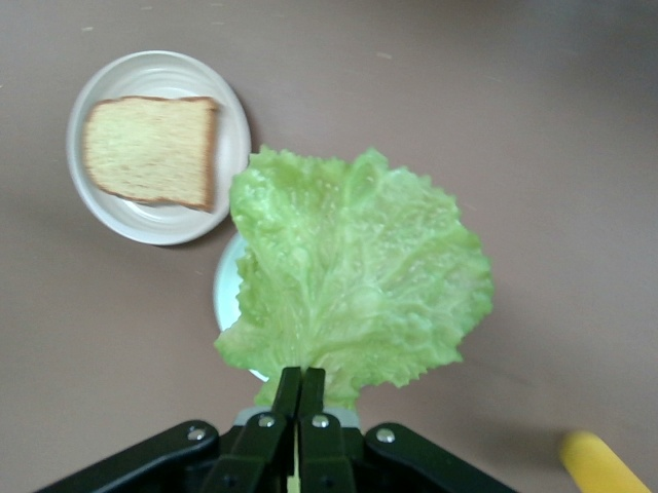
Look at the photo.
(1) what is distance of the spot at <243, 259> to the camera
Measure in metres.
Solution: Somewhere near 0.165 metres.
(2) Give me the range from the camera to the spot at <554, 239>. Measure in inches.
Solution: The depth is 15.6 inches.
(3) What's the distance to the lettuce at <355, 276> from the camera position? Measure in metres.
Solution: About 0.148 metres from the camera.
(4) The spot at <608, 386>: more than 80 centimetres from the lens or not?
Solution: No.
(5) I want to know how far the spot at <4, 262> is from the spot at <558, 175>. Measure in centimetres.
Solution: Just about 63.0 centimetres.
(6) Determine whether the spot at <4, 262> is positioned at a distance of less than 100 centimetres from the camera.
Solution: Yes.
